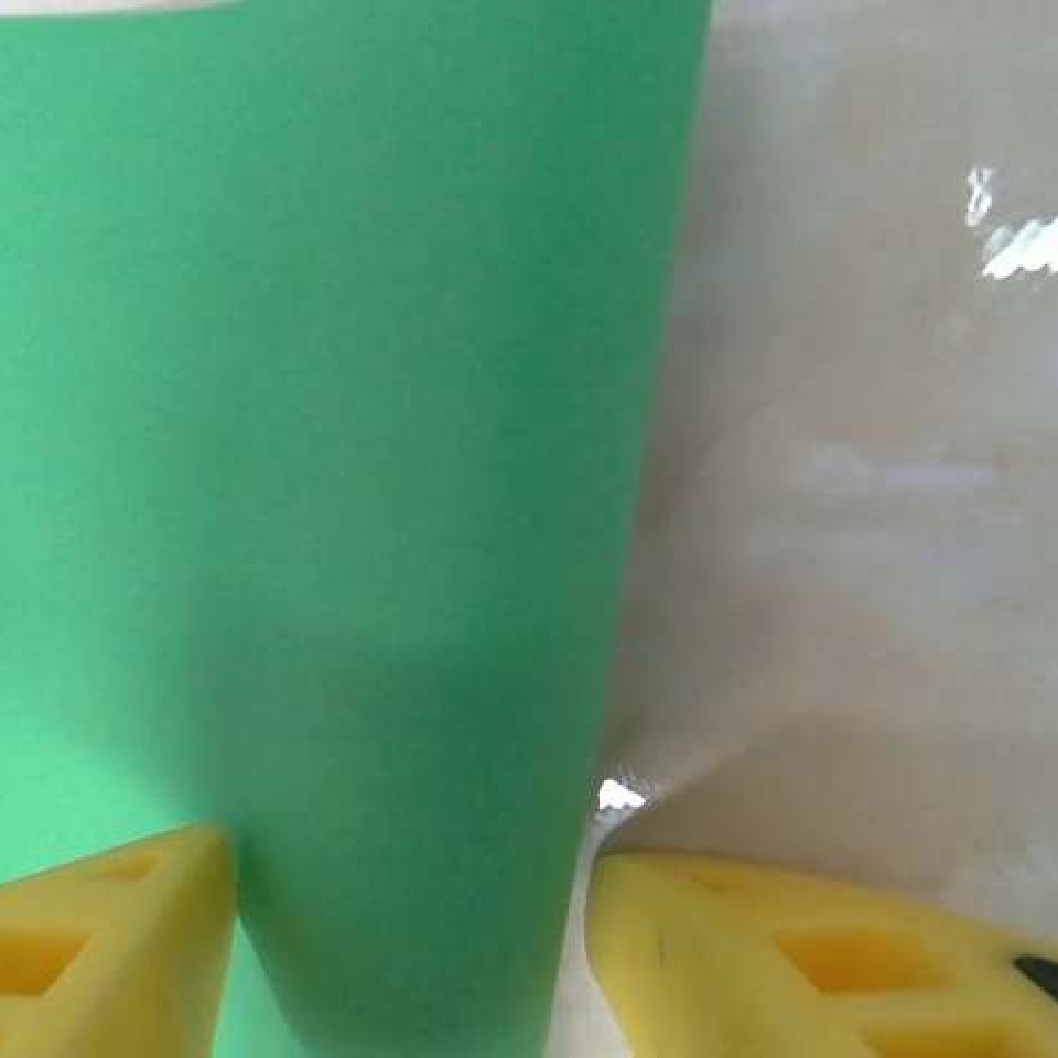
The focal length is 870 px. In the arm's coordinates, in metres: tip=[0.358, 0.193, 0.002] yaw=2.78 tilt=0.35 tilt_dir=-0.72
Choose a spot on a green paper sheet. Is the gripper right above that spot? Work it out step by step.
Green paper sheet: pixel (258, 307)
Going straight down, the gripper lands at: (434, 865)
Error right in the picture ≈ -0.010 m
Error up in the picture ≈ 0.059 m
Picture right, in the arm's axes = (cos(yaw), sin(yaw)) = (cos(2.78), sin(2.78)) = (-0.935, 0.354)
Picture up, in the arm's axes = (-sin(yaw), cos(yaw)) = (-0.354, -0.935)
Move = error right × picture right + error up × picture up = -0.010 × (-0.935, 0.354) + 0.059 × (-0.354, -0.935) = (-0.012, -0.059) m
Target = tip + move = (0.358, 0.193) + (-0.012, -0.059) = (0.346, 0.134) m
Length of the move = √((-0.012)² + (-0.059)²) = 0.060 m
Lined up (within 0.02 m)? 0.060 ≥ 0.02, so no
